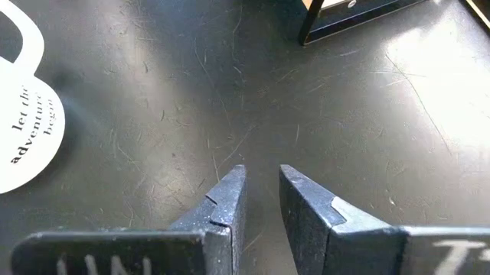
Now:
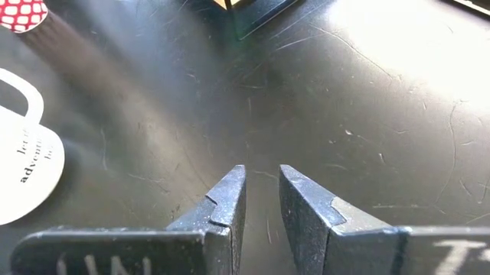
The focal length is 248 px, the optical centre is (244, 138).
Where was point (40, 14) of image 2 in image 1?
out of view
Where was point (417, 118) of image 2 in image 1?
[459, 206]
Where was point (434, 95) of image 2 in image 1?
[483, 187]
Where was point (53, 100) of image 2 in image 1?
[54, 38]
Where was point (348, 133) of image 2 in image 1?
[390, 201]
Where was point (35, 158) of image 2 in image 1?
[33, 134]
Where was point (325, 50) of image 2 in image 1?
[393, 95]
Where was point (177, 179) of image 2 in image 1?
[199, 197]
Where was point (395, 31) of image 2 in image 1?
[468, 99]
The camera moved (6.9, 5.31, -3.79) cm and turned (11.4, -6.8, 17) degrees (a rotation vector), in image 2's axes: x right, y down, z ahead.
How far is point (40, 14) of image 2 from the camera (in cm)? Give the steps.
Match in image 1: out of view, so can't triangulate
Depth by eye ≈ 39.1 cm
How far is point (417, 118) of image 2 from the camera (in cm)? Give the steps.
Match in image 1: (459, 206)
Lens distortion: small
Corrected for the turn = (459, 206) rotated by (-11.4, 6.8, -17) degrees = (552, 189)
Shift in x = 552 − 417 = 135 px
Pixels from centre = 552 − 244 = 308 px
Depth = (focal length × move right − pixels from centre × move ahead) / shift = (248 × 6.9 − 308 × (-3.79)) / 135 = (1711.2 − (-1167.32)) / 135 = 2878.52 / 135 = 21.3 cm
